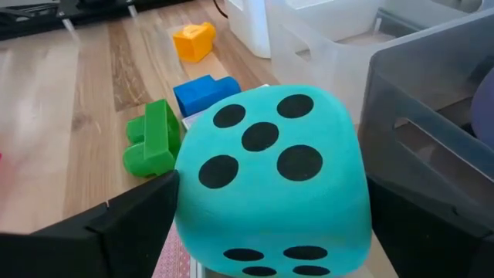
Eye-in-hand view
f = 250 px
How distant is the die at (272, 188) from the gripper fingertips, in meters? 0.013 m away.
